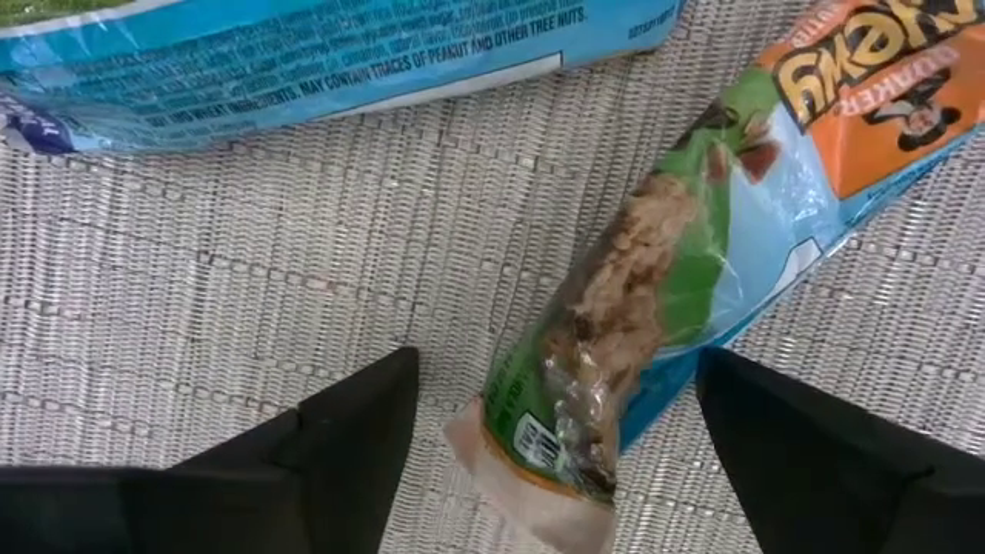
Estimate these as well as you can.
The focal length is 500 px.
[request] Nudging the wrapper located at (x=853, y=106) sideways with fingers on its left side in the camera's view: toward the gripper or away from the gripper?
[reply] away from the gripper
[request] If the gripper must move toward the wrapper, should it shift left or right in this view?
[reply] right
